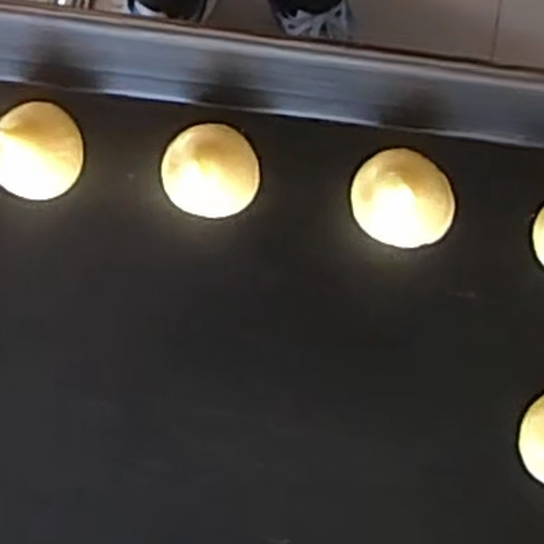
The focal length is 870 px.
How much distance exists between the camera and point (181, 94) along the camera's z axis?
276 mm

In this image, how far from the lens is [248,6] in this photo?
1.156 metres

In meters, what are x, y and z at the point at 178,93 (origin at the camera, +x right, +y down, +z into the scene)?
(-0.030, -0.057, 0.275)

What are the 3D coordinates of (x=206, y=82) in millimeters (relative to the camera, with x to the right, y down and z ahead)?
(-20, -59, 269)

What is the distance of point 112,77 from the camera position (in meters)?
0.272

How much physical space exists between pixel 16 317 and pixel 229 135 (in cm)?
32.7

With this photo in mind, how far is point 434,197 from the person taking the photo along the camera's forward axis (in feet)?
0.849

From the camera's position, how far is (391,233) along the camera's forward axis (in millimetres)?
264

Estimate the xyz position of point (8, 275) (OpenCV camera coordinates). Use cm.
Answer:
(-16.6, 0.2, 54.8)

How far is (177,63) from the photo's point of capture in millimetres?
261

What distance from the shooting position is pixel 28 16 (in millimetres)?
252

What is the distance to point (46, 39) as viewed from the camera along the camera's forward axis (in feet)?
0.850

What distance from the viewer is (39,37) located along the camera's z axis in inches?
10.16

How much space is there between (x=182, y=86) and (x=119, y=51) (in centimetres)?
2.3

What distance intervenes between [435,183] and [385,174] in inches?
0.61
